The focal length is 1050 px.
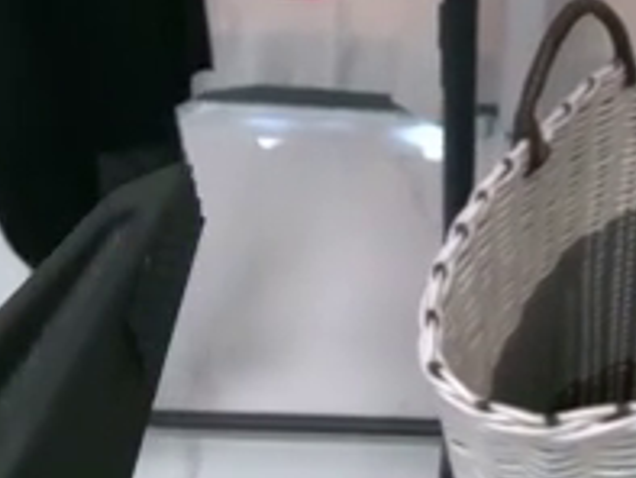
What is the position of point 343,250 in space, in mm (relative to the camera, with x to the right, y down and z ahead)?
(38, 15, 1360)

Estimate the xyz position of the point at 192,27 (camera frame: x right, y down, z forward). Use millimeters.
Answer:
(-92, -162, 827)

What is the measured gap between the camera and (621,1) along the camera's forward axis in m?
1.444

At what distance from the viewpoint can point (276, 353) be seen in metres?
1.210

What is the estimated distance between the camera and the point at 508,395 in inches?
28.10

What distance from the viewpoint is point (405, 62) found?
160.5 cm

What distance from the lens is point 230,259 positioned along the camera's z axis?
1362mm

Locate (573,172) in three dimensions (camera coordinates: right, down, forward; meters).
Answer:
(0.181, -0.047, 0.722)

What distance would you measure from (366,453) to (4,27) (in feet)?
1.834

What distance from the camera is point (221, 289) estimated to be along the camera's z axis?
4.306 feet

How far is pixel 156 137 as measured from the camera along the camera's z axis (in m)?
0.838

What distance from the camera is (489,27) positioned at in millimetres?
1472

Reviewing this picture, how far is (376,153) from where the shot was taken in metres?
1.534
